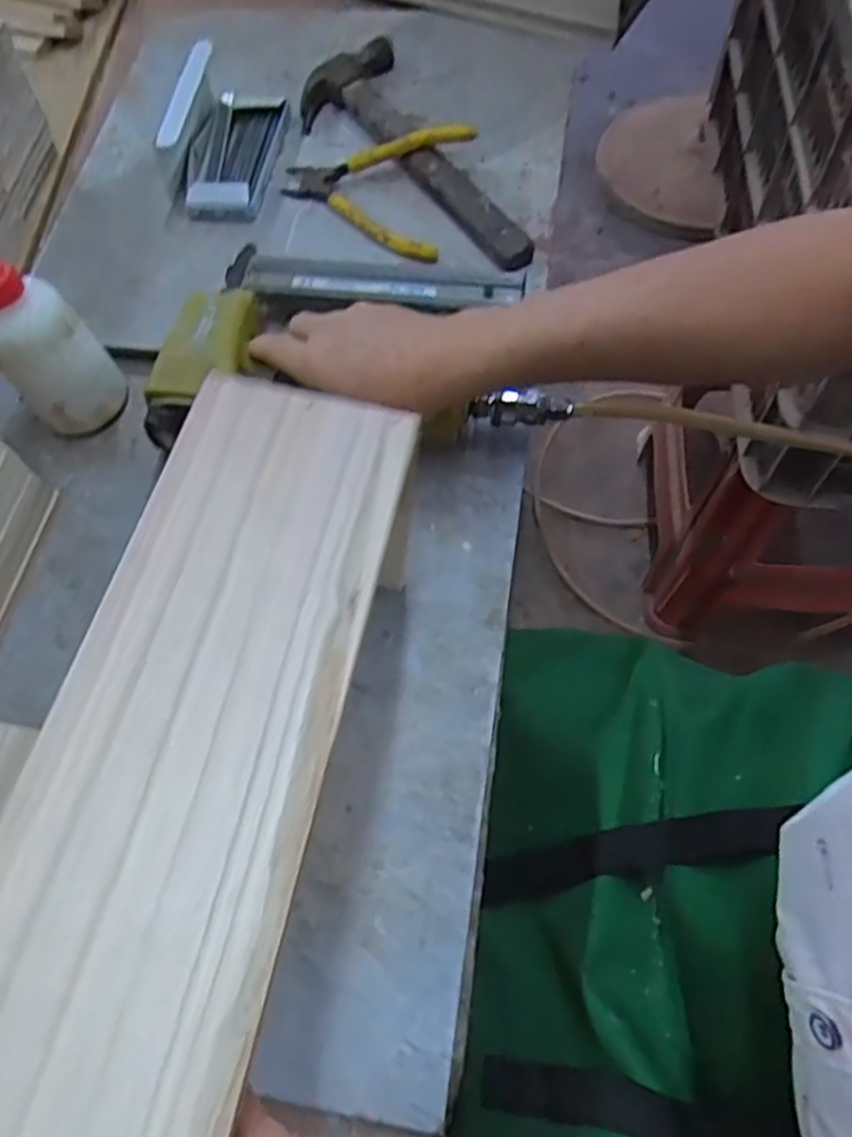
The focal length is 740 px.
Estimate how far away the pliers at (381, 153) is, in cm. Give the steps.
Edges: (282, 194), (476, 130)
Actual span parallel to the image plane ≈ 15.4 cm
Span in the image = √((476 - 282)² + (194 - 130)²) = 204 px
Distance from the camera = focal length · actual span / span in the image = 740 · 15.4 / 204 = 55.9 cm
